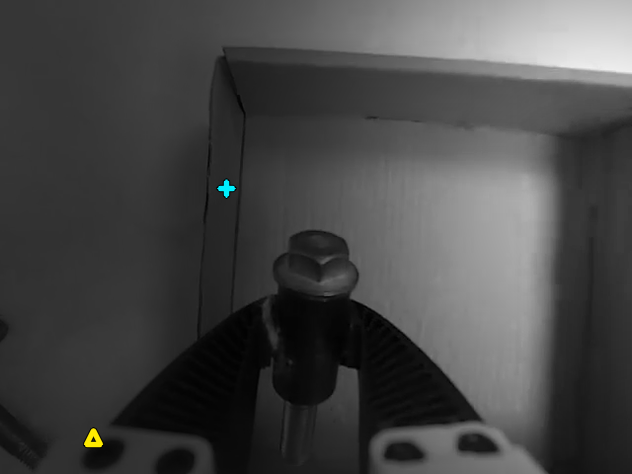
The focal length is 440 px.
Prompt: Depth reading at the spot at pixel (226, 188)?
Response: 17.3 centimeters

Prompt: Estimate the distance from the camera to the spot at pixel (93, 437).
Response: 7.4 centimeters

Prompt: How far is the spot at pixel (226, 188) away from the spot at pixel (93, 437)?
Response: 11.2 centimeters

